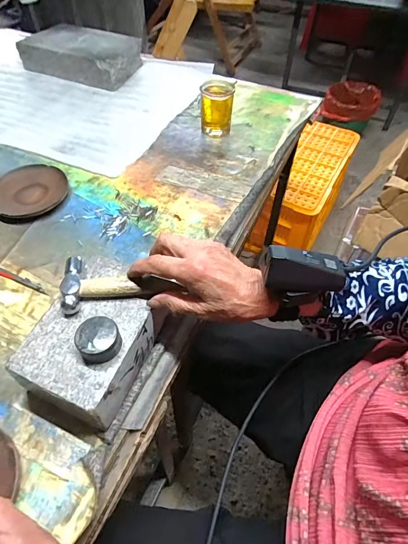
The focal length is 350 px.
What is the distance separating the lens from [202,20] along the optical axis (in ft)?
6.989

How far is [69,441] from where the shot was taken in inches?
13.03

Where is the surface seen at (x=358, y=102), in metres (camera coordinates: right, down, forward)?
(0.700, -0.769, 1.585)

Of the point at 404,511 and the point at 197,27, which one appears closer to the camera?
the point at 404,511

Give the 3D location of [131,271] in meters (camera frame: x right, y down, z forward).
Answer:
(-0.071, 0.000, 0.341)

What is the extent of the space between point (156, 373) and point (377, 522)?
223 mm

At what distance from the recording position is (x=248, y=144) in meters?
0.641

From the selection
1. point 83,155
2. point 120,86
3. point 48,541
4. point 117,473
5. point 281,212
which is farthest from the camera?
point 281,212

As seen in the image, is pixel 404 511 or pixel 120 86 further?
pixel 120 86

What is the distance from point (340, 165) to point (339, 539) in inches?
41.32

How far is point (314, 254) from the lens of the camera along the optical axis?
0.298 m

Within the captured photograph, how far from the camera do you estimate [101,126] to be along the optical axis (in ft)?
2.181

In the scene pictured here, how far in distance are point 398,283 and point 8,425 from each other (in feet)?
1.310

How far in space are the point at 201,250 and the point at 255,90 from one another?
23.38 inches

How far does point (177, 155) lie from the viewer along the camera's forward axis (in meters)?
0.619

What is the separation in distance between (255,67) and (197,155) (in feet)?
6.503

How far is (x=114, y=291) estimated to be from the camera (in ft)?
1.137

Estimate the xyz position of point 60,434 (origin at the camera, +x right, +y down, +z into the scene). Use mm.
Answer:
(-137, 156, 335)

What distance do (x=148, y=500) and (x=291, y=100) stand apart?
2.755 feet

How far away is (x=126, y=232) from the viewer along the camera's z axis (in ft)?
1.634

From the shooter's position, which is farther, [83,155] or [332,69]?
[332,69]

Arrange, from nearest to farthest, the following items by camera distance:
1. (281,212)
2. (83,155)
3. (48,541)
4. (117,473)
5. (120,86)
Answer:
(48,541) < (117,473) < (83,155) < (120,86) < (281,212)

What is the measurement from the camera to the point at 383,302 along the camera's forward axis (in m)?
0.332
